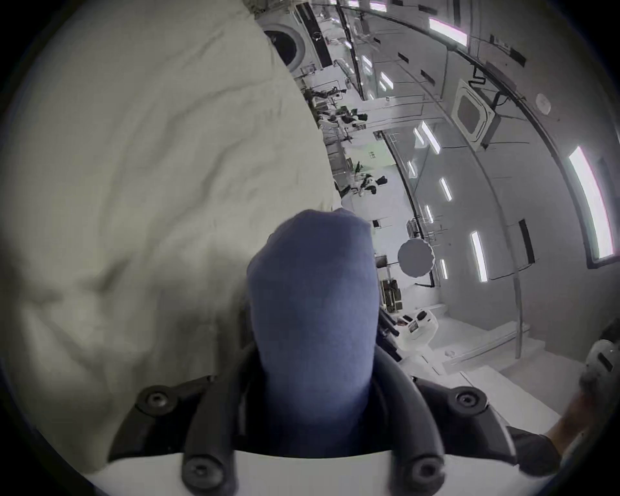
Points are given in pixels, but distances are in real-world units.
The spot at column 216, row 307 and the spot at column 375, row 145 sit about 617 cm from each other.
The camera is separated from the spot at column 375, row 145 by 493 cm.
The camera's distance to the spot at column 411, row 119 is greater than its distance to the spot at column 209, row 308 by 516 cm.
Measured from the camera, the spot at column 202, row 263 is 13 cm away.
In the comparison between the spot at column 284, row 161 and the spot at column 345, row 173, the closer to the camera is the spot at column 284, row 161.
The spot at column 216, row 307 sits 13 cm from the camera.
